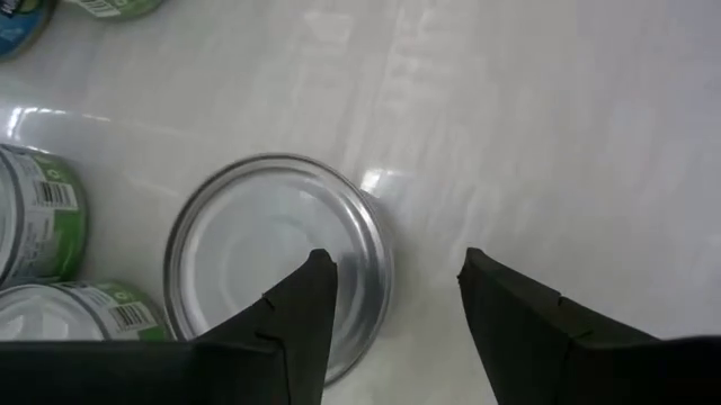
Operator: What's the depth to the spot at pixel (160, 312)?
(A) 63.3 centimetres
(B) 8.7 centimetres
(C) 16.9 centimetres
(D) 32.7 centimetres
Robot: (C) 16.9 centimetres
Operator: distance from camera to the spot at pixel (313, 326)?
(A) 2.0 centimetres
(B) 7.6 centimetres
(C) 14.5 centimetres
(D) 3.9 centimetres
Robot: (B) 7.6 centimetres
Operator: Please compute the straight-line distance between the spot at pixel (127, 267) and the spot at pixel (313, 326).
(A) 3.4 centimetres
(B) 14.4 centimetres
(C) 7.0 centimetres
Robot: (B) 14.4 centimetres
Operator: how far away is the spot at pixel (686, 123) from the camera in this shot
(A) 28.0 centimetres
(B) 13.6 centimetres
(C) 57.9 centimetres
(D) 119.5 centimetres
Robot: (B) 13.6 centimetres
Operator: Along the viewing direction, how far away is the spot at pixel (334, 176)?
(A) 24.1 centimetres
(B) 13.6 centimetres
Robot: (B) 13.6 centimetres
Operator: For this image, determine the depth of the spot at pixel (127, 267).
(A) 30.2 centimetres
(B) 17.5 centimetres
Robot: (B) 17.5 centimetres
Operator: What depth does the camera see the spot at pixel (85, 309) at?
(A) 9.3 centimetres
(B) 14.3 centimetres
Robot: (B) 14.3 centimetres
